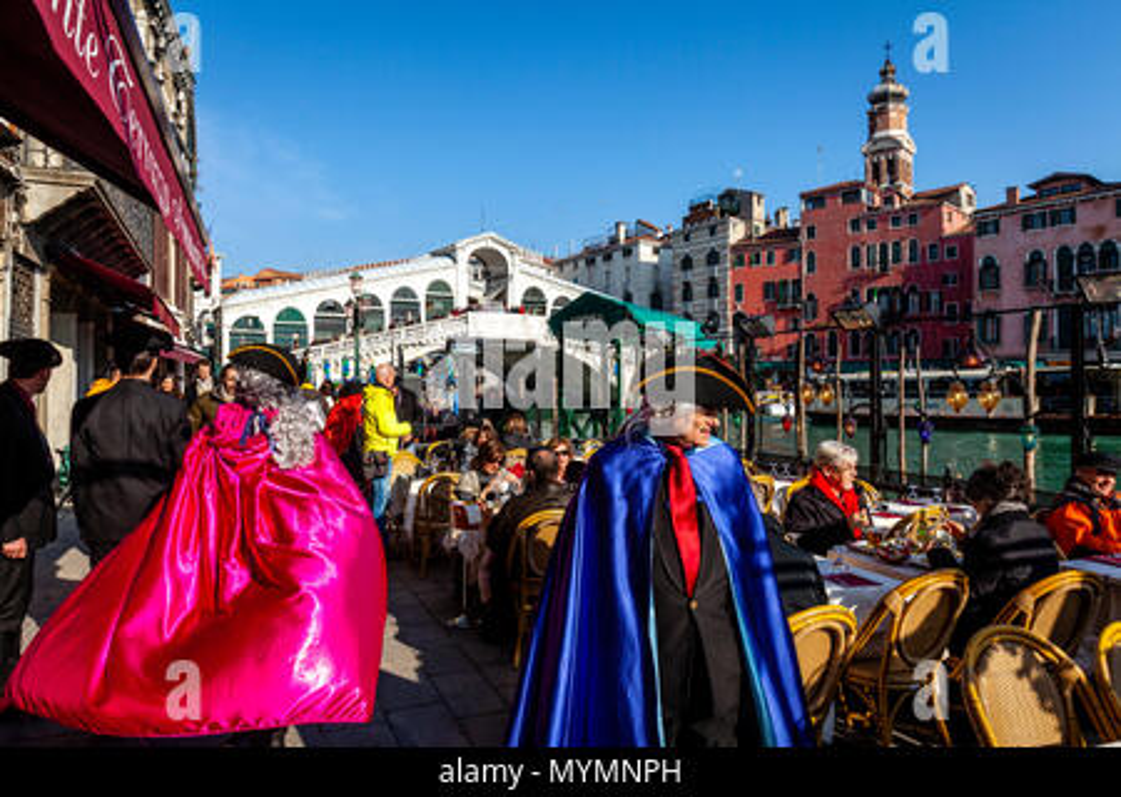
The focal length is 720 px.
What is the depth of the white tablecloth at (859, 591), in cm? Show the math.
Endpoints: (817, 560), (894, 588)
Physical size ≈ 37.0 cm
Apparent size = √((894 − 817)² + (588 − 560)²) = 82 px
Depth = focal length × physical size / apparent size = 720 × 37.0 / 82 = 324.9 cm
